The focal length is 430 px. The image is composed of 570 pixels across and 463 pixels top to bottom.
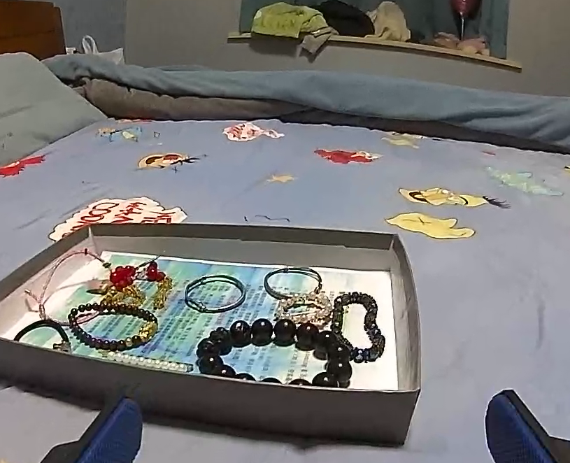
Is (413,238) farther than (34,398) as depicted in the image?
Yes

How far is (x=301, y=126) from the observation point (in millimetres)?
1144

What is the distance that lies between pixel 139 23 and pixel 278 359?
2577 millimetres

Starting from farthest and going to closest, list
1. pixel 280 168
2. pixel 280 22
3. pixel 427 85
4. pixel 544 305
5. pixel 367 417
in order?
pixel 280 22, pixel 427 85, pixel 280 168, pixel 544 305, pixel 367 417

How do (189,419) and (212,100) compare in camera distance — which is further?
(212,100)

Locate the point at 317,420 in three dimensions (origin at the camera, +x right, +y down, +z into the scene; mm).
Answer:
(14, 86, 182)

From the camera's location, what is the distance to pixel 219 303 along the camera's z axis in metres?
0.31

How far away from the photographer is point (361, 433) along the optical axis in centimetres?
18.1

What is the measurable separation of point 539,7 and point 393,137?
170.3 centimetres

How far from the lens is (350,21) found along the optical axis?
2211mm

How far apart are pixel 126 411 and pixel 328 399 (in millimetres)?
102

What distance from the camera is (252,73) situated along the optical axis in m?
1.24

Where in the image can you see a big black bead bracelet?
[276,349]

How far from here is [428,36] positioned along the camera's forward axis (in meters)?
2.53

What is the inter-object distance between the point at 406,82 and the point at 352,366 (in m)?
1.13

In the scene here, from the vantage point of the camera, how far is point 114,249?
15.41 inches

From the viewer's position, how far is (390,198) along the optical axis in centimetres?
56.2

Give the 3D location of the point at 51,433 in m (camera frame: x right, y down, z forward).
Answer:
(-0.124, 0.101, 0.182)
